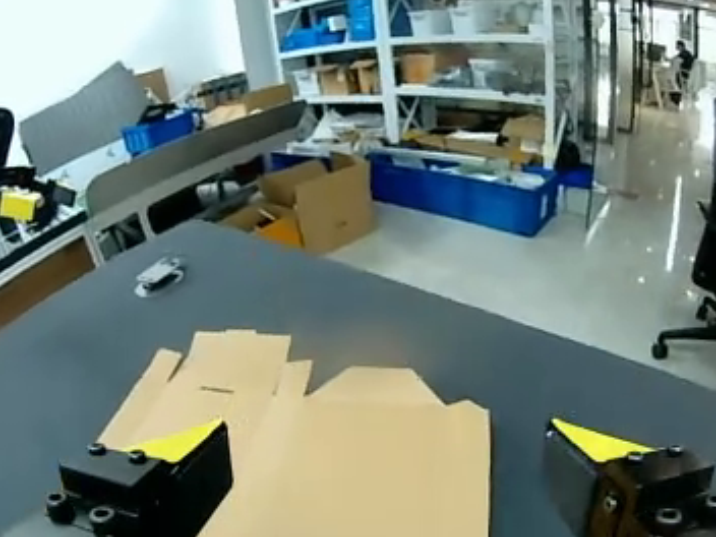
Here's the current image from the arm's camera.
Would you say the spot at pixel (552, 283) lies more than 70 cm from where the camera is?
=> Yes
